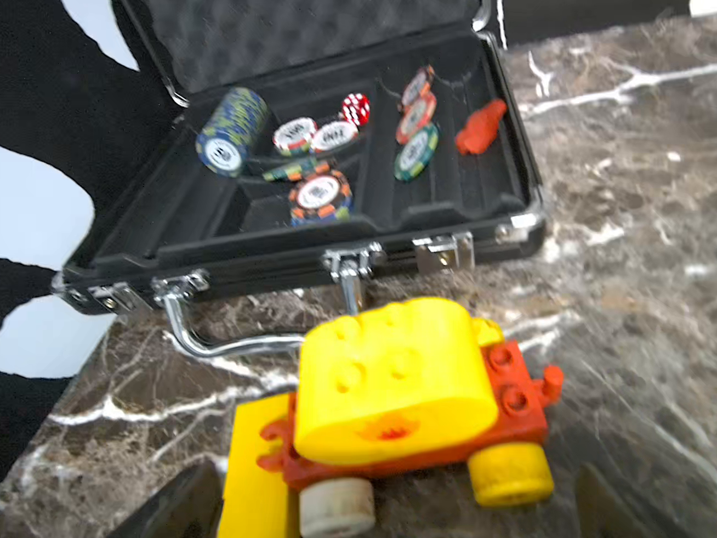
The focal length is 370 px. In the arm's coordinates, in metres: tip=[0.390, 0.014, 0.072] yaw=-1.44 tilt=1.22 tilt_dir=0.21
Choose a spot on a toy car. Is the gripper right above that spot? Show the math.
Toy car: at (416, 393)
Spot straight below the gripper: (429, 524)
Error right in the image ~ 0.007 m (measured in the arm's xy plane; from this camera angle, the point appears left of the landing spot)
Error up in the image ~ 0.018 m
Image right, in the arm's axes = (cos(yaw), sin(yaw)) = (cos(-1.44), sin(-1.44)) = (0.130, -0.991)
Image up, in the arm's axes = (-sin(yaw), cos(yaw)) = (0.991, 0.130)
Move = error right * image right + error up * image up = 0.007 * (0.130, -0.991) + 0.018 * (0.991, 0.130) = (0.019, -0.005) m
New position = tip + move = (0.390, 0.014) + (0.019, -0.005) = (0.409, 0.009) m
Distance to move = sqrt(0.019**2 + (-0.005)**2) = 0.01965 m
Lined up (within 0.02 m)? 0.01965 < 0.02, so yes
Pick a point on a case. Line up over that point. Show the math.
Case: at (307, 27)
Spot straight below the gripper: (429, 524)
Error right in the image ~ -0.072 m
Error up in the image ~ 0.329 m
Image right, in the arm's axes = (cos(yaw), sin(yaw)) = (cos(-1.44), sin(-1.44)) = (0.130, -0.991)
Image up, in the arm's axes = (-sin(yaw), cos(yaw)) = (0.991, 0.130)
Move = error right * image right + error up * image up = -0.072 * (0.130, -0.991) + 0.329 * (0.991, 0.130) = (0.317, 0.114) m
New position = tip + move = (0.390, 0.014) + (0.317, 0.114) = (0.707, 0.128) m
Distance to move = sqrt(0.317**2 + 0.114**2) = 0.337 m
Lined up before moving (within 0.02 m)? 0.337 >= 0.02, so no
